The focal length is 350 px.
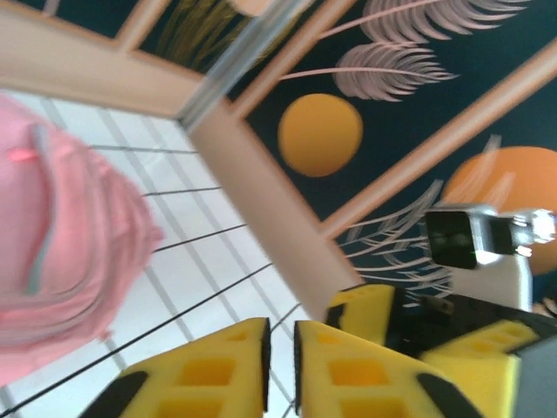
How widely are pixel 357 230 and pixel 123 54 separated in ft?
1.832

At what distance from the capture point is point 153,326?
426 millimetres

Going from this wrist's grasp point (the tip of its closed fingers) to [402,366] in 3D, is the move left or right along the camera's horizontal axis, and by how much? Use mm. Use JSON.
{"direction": "right", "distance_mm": 23}

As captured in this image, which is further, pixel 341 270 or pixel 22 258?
pixel 341 270

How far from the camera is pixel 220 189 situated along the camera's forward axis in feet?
2.487

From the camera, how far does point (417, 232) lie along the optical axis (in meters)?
0.684

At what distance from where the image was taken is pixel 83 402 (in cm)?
32.1

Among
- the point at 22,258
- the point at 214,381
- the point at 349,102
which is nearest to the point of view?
the point at 214,381

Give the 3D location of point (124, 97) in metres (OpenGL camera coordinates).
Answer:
(-0.303, 0.224, -0.679)

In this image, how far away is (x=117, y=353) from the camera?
0.373m

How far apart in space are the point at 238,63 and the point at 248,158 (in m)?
0.218

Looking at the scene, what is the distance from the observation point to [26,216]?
1.024 ft

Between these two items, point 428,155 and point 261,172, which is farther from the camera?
point 261,172

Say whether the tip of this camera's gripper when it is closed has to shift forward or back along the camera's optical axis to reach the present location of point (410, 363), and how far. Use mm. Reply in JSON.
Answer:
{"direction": "back", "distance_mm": 26}

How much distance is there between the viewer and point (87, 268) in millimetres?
333

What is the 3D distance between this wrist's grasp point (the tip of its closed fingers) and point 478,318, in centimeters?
18.2

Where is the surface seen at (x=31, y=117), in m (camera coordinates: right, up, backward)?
(-0.283, 0.108, -0.393)

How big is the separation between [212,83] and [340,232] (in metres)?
0.457

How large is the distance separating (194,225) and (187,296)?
0.151 m

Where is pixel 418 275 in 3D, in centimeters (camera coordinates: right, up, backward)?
(28.6, -13.0, -69.3)

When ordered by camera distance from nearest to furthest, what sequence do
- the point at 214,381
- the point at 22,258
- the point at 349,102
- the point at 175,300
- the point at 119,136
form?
the point at 214,381, the point at 22,258, the point at 175,300, the point at 119,136, the point at 349,102

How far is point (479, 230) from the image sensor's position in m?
0.221

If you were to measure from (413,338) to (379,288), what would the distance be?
4.6 centimetres

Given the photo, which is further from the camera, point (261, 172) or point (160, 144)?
point (261, 172)

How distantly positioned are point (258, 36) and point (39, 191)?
58.8 cm

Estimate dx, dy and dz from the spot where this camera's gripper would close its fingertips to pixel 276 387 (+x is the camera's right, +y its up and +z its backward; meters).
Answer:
(-0.002, -0.231, -0.422)

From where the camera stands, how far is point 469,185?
633 mm
